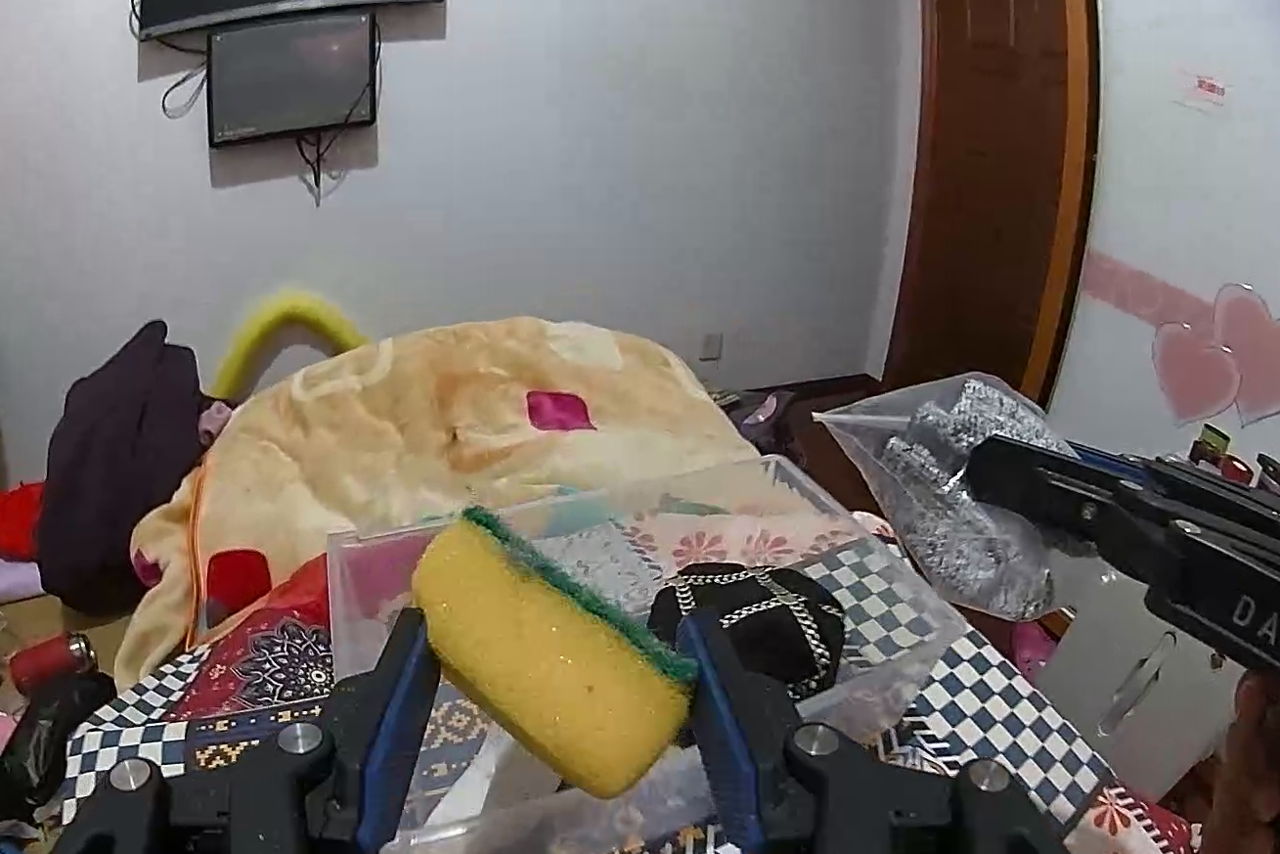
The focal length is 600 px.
1. How broad is the yellow sponge located at (x=579, y=686)?
0.029m
2. Can you see whether the yellow sponge located at (x=579, y=686) or the heaped beige blanket located at (x=389, y=434) is farther from the camera?
the heaped beige blanket
